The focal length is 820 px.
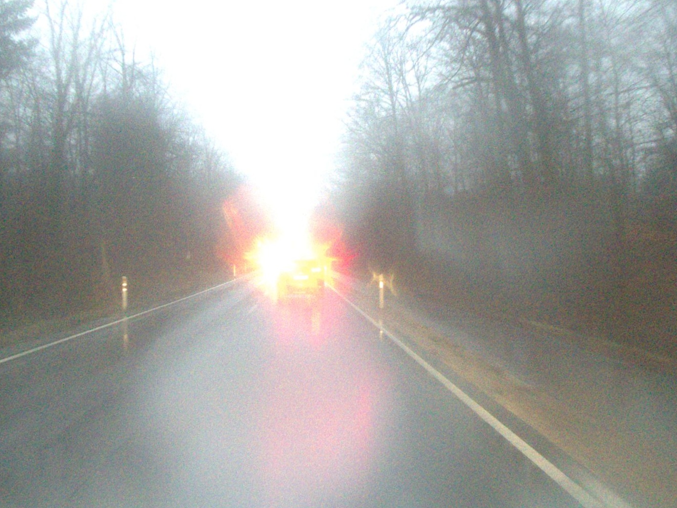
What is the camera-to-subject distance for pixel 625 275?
78.9 feet

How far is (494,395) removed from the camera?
32.3 feet

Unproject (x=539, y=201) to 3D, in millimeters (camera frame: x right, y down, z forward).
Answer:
(8432, -2123, 34769)

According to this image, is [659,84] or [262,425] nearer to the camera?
[262,425]

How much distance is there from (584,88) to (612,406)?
675 inches

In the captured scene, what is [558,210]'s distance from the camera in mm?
38872

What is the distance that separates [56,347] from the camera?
15.7 meters

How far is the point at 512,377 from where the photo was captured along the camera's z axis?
11565 millimetres

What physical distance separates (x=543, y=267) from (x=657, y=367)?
22.3m

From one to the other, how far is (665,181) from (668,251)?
2180 millimetres

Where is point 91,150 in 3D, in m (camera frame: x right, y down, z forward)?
(-10.50, -4.21, 34.73)

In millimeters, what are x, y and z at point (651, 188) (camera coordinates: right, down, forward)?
(7934, -1578, 21017)

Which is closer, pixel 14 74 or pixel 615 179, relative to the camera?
pixel 615 179

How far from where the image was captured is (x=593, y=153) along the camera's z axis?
2463cm

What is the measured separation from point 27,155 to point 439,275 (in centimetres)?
2529

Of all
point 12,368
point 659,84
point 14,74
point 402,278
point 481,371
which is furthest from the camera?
point 14,74

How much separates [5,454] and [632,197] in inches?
796

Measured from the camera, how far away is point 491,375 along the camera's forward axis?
11.7 m

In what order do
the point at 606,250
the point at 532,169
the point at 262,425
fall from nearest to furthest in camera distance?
the point at 262,425 < the point at 606,250 < the point at 532,169

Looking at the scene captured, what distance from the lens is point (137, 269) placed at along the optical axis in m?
26.6

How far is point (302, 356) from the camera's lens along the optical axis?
29262mm

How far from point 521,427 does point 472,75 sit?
2971 cm

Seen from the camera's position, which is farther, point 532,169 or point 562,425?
point 532,169
